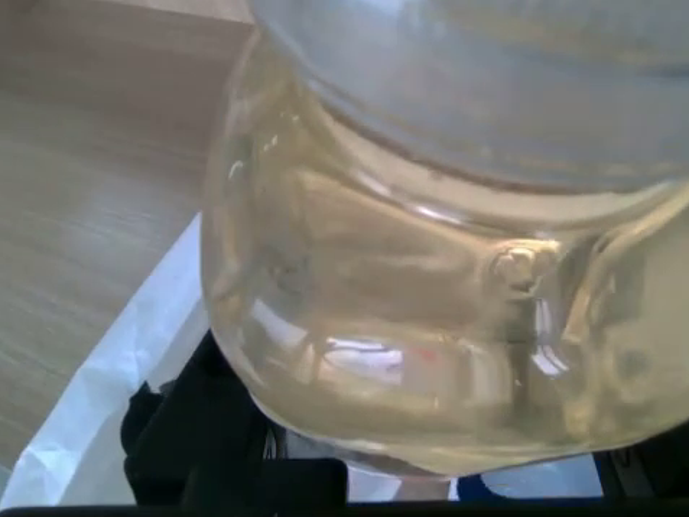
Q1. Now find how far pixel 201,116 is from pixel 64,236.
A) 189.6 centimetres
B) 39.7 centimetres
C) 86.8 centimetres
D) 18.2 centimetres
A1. D) 18.2 centimetres

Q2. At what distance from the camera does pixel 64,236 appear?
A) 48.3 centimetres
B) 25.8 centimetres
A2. A) 48.3 centimetres

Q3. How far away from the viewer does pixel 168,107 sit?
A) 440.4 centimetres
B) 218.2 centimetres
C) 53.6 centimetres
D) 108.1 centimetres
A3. C) 53.6 centimetres

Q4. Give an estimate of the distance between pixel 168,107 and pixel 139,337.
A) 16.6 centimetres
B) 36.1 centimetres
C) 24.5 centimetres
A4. B) 36.1 centimetres

